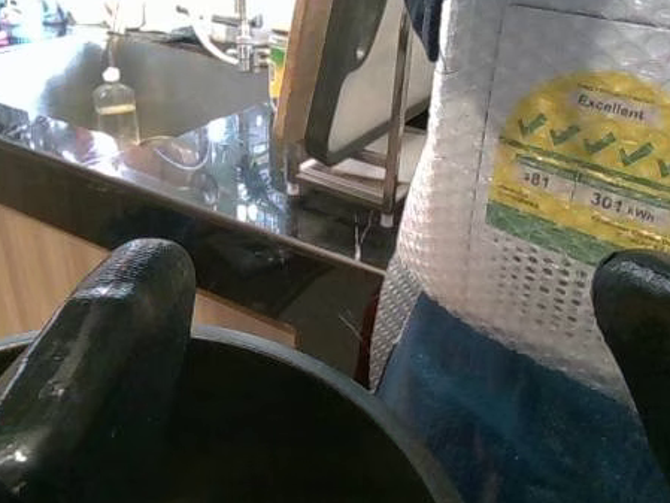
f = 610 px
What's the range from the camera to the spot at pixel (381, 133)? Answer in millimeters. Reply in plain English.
The spot at pixel (381, 133) has a depth from the camera of 536 millimeters.
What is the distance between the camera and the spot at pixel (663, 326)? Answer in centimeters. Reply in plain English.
The camera sees the spot at pixel (663, 326) at a depth of 8.2 centimeters.
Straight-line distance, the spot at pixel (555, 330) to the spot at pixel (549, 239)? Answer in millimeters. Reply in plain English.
The estimated distance from the spot at pixel (549, 239) to the spot at pixel (555, 330) is 51 millimeters.
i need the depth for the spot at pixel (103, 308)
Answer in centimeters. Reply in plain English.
Along the camera's viewing axis, the spot at pixel (103, 308) is 7.2 centimeters out.
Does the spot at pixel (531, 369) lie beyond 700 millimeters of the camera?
Nope
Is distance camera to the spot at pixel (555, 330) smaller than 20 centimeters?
Nope
